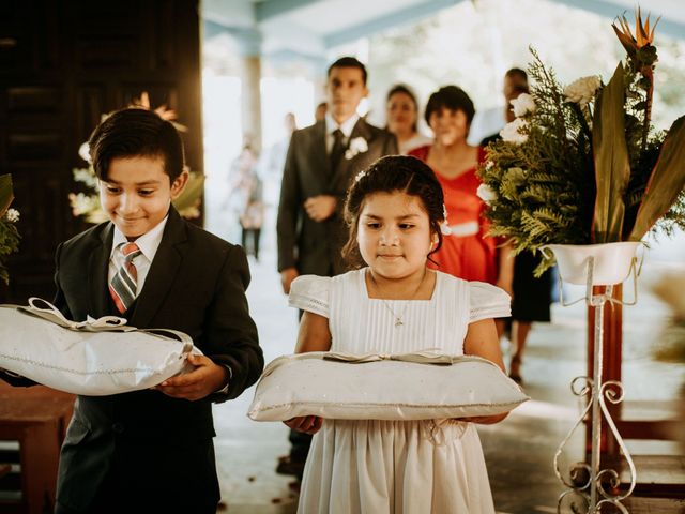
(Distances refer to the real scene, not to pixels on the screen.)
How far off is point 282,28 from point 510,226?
1116cm

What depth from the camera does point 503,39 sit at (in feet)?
58.0

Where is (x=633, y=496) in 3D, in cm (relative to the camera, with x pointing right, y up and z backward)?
(84, -69, -246)

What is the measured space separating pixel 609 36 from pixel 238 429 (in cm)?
1508

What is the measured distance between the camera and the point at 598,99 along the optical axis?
186cm

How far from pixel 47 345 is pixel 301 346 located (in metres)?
0.54

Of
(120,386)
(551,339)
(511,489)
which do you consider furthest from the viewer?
(551,339)

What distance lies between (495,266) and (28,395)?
2.07m

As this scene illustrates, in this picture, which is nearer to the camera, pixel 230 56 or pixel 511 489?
pixel 511 489

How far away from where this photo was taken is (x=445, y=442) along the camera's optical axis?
1703 millimetres

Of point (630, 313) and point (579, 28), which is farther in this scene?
point (579, 28)

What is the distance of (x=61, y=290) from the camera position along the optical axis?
1.79 m

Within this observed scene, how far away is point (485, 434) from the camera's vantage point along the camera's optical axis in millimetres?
3914

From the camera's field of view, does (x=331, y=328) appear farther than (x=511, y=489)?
No

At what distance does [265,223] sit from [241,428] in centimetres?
942

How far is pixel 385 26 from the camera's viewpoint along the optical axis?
14.1 m

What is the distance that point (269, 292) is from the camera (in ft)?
28.0

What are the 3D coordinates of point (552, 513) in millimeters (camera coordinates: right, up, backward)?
(732, -892, -2953)

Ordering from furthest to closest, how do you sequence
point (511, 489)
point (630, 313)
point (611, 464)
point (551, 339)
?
point (630, 313) > point (551, 339) > point (511, 489) > point (611, 464)

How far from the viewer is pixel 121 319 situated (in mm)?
1552

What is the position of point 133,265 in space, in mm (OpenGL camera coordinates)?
(-422, -16, -1711)

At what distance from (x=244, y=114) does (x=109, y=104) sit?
25.6ft

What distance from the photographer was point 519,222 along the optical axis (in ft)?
6.69
